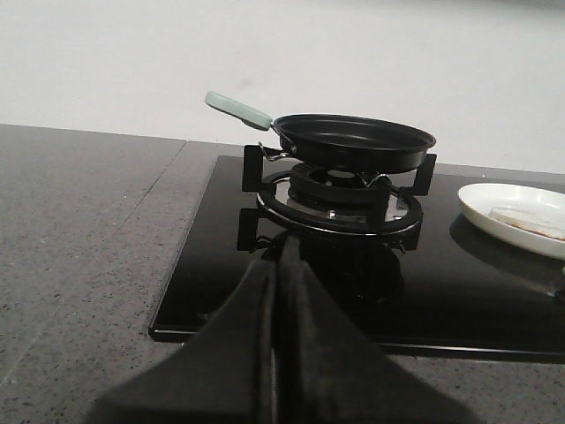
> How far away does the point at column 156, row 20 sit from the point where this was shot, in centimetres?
66 cm from the camera.
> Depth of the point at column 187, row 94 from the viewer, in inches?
Close to 28 in.
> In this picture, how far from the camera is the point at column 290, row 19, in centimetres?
About 67 cm.
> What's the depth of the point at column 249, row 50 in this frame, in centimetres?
68 cm.
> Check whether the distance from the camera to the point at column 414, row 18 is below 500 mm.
No
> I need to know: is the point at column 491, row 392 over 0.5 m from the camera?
No
